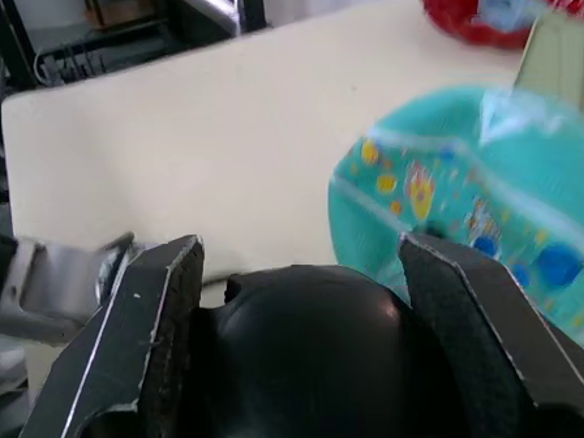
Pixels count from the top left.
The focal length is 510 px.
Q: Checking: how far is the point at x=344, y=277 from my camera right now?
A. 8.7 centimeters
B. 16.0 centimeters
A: A
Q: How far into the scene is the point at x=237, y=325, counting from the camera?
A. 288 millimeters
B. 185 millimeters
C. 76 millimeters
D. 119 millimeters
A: C
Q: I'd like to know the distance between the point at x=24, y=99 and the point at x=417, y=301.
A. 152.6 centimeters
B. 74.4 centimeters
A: B
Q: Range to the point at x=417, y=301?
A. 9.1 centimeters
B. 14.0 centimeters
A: A
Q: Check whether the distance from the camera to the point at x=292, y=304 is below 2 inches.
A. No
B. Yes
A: A
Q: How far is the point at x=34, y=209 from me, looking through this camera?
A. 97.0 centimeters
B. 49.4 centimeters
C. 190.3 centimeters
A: B
